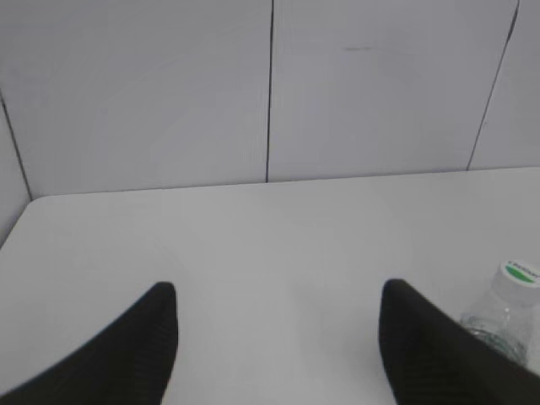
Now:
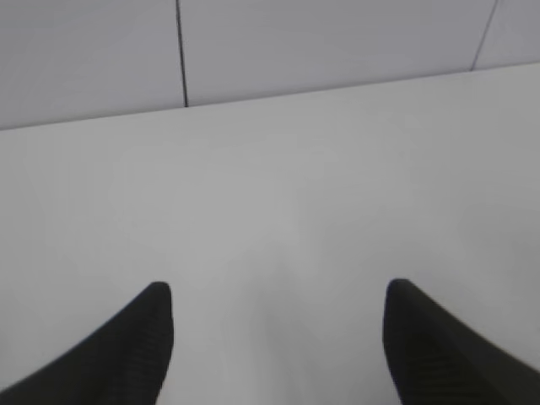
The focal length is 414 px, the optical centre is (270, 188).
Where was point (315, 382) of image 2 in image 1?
[340, 337]
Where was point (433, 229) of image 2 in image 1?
[425, 277]
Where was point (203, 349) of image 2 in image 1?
[287, 315]
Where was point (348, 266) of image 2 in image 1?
[369, 289]
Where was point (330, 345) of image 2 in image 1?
[351, 323]
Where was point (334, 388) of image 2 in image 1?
[349, 340]
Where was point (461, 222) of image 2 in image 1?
[444, 276]
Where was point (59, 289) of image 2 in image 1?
[219, 279]
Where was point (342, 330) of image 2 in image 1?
[358, 318]
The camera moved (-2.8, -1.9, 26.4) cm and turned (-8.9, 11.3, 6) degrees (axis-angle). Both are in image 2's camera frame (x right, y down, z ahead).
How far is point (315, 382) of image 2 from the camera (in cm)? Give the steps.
In image 1: (340, 337)
Lens distortion: small
With the camera's turn undone = (340, 337) rotated by (8.9, -11.3, -6) degrees = (268, 262)
Shift in y = 262 − 382 = -120 px
Pixels from centre = 262 − 188 = 74 px
Depth = (focal length × move down − pixels from centre × move ahead) ÷ shift = (414 × (-1.9) − 74 × 26.4) ÷ (-120) = (-786.6 − 1953.6) ÷ (-120) = -2740.2 ÷ (-120) = 22.8 cm
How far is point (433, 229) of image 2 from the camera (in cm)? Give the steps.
In image 1: (425, 277)
Lens distortion: small
With the camera's turn undone = (425, 277) rotated by (8.9, -11.3, -6) degrees = (340, 197)
Shift in x = 340 − 433 = -93 px
Pixels from centre = 340 − 270 = 70 px
Depth = (focal length × move right − pixels from centre × move ahead) ÷ shift = (414 × (-2.8) − 70 × 26.4) ÷ (-93) = (-1159.2 − 1848) ÷ (-93) = -3007.2 ÷ (-93) = 32.3 cm
